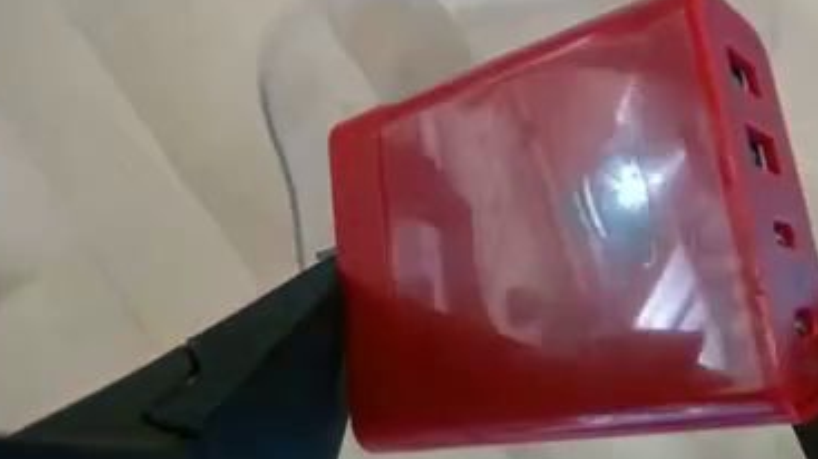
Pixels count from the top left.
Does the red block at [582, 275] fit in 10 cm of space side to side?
yes
